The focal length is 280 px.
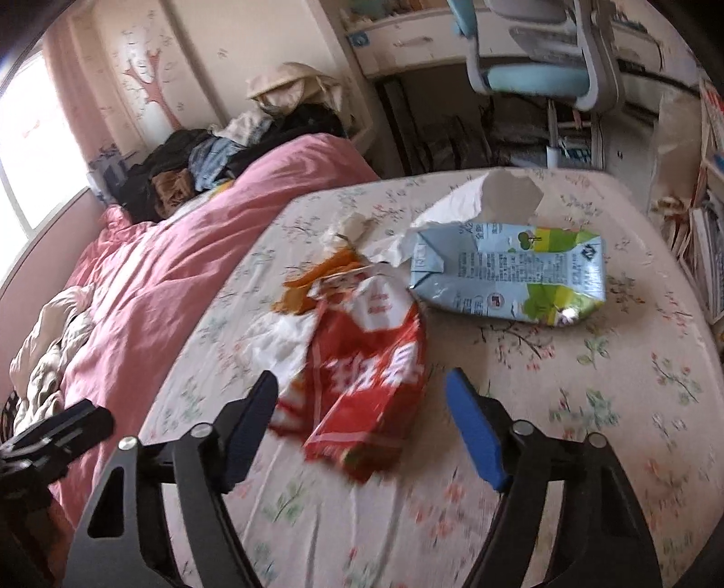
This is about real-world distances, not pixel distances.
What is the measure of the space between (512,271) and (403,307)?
0.070 metres

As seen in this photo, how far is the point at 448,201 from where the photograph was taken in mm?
207

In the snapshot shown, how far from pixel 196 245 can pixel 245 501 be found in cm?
35.2

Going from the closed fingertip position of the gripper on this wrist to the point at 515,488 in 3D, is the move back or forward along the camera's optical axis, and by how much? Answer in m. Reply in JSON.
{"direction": "back", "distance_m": 0.081}

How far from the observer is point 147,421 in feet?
0.658

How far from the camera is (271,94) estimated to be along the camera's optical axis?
0.734m

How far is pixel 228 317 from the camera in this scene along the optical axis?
0.268 m

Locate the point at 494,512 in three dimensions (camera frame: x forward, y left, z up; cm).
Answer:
(9.4, -6.3, -10.0)

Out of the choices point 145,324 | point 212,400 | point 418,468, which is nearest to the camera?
point 418,468

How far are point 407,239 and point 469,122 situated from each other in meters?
1.372

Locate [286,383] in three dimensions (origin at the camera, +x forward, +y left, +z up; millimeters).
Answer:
(188, 53, -56)

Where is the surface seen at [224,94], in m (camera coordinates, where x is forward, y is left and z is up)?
(0.842, 0.598, 0.912)

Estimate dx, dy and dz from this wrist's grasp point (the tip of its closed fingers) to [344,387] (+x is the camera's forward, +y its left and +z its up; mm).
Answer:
(31, 11, -13)

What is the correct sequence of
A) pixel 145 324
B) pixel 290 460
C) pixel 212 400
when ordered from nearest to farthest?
pixel 290 460 < pixel 212 400 < pixel 145 324

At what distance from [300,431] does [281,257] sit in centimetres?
21.3

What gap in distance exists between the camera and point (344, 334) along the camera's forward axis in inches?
6.53

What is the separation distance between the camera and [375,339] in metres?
0.162

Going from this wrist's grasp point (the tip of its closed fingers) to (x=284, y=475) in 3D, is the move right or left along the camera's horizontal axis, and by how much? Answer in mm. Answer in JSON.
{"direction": "left", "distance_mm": 48}

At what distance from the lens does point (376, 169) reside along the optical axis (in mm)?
933

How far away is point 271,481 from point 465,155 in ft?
4.205

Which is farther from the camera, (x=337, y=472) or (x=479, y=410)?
(x=337, y=472)

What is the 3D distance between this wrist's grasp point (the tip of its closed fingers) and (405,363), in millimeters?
26

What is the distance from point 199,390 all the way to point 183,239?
0.915ft

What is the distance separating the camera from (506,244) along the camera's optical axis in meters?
0.150

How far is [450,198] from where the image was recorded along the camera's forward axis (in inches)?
8.05

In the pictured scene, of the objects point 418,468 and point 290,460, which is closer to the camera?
point 418,468

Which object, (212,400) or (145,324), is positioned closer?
(212,400)
